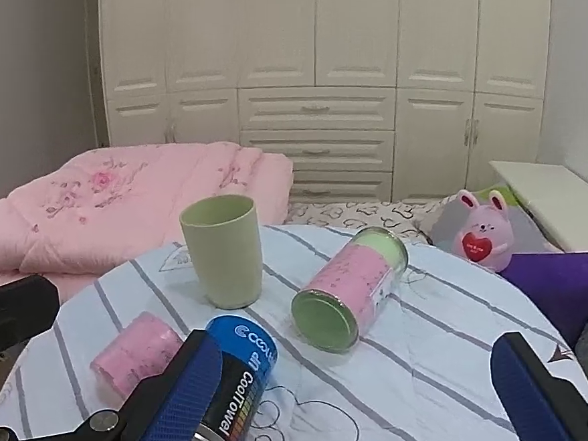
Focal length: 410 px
the pink-and-green canister at (350, 297) width estimate - 6.0 centimetres
the blue can at (233, 391) range from camera - 24.9 centimetres
